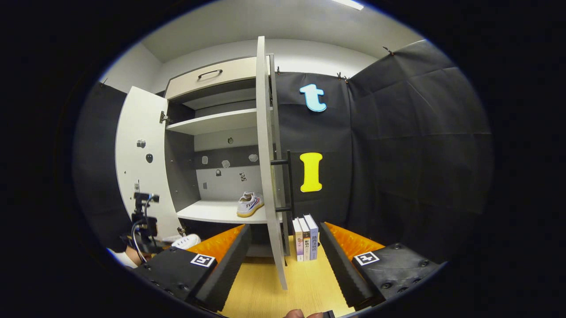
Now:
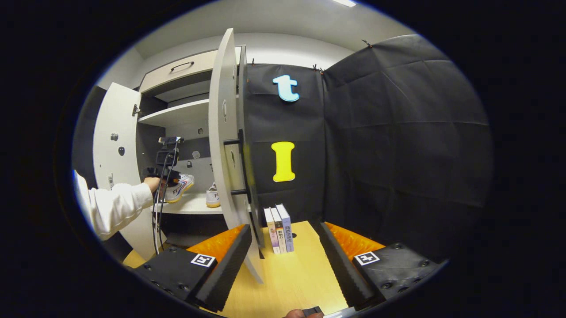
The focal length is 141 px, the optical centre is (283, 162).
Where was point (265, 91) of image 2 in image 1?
[293, 101]
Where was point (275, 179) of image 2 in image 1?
[302, 189]
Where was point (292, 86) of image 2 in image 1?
[319, 96]
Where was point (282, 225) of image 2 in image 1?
[310, 235]
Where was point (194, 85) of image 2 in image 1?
[224, 93]
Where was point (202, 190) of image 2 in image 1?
[231, 199]
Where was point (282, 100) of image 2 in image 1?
[310, 110]
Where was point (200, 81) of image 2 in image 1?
[230, 90]
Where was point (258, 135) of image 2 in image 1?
[287, 146]
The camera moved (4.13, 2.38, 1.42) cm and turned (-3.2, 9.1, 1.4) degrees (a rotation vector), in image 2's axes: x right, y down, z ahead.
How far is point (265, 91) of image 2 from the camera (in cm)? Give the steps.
In image 1: (293, 101)
Lens distortion: too large to triangulate
Depth by eye: about 93.9 cm
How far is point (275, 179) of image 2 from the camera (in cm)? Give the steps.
In image 1: (302, 189)
Lens distortion: small
Corrected for the turn = (302, 189) rotated by (3.2, -9.1, -1.4) degrees = (280, 181)
Shift in x = 280 - 275 = 5 px, too small to triangulate
Depth by eye: about 101.6 cm
